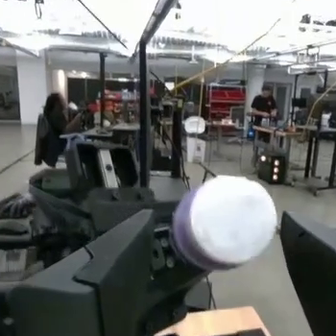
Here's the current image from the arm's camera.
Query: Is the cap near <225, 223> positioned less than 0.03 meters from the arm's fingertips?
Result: yes
